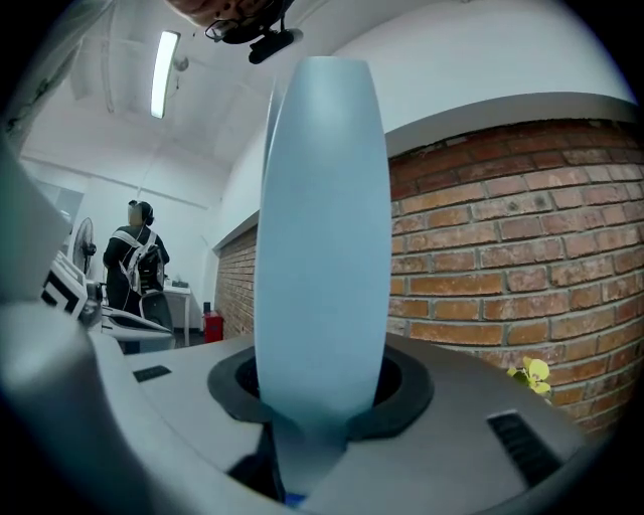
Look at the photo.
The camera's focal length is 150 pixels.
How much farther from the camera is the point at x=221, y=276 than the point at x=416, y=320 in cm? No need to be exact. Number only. 149
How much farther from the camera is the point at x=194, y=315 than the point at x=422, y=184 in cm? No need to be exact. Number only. 148
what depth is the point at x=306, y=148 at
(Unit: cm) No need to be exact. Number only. 6
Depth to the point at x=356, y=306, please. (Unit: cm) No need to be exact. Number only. 6
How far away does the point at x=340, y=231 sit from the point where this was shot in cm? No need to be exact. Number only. 6
